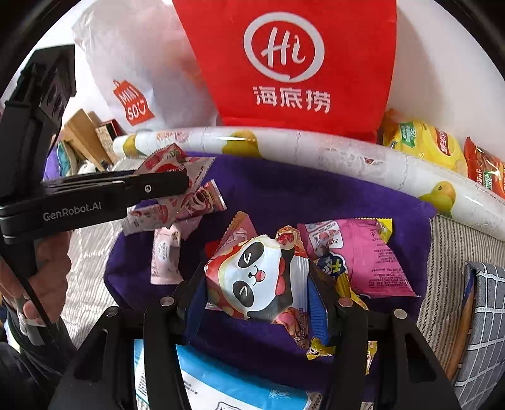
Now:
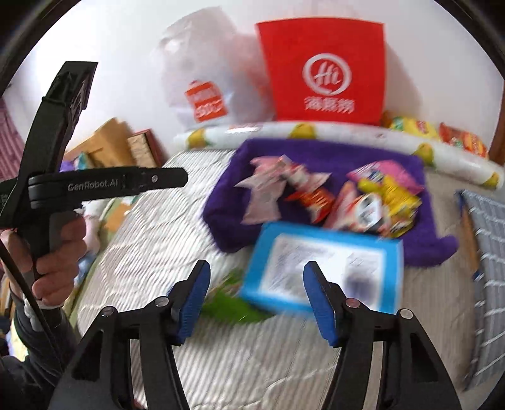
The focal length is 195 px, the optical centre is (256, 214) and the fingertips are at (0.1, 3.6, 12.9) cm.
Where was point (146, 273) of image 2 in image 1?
[81, 309]
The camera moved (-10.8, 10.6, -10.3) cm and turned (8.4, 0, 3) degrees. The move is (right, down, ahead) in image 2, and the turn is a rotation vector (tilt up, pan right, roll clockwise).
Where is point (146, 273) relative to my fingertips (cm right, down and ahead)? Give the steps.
Match in image 1: (81, 309)
Lens distortion: too large to triangulate
Depth ≈ 27.3 cm
Right of the camera ≈ -18.0 cm
Down from the camera ≈ 9.8 cm
Offset = (right, down, depth) - fingertips = (-18.0, 9.8, 27.3) - (0.1, 3.6, 12.9) = (-18.1, 6.2, 14.4) cm
Between the fingers? no
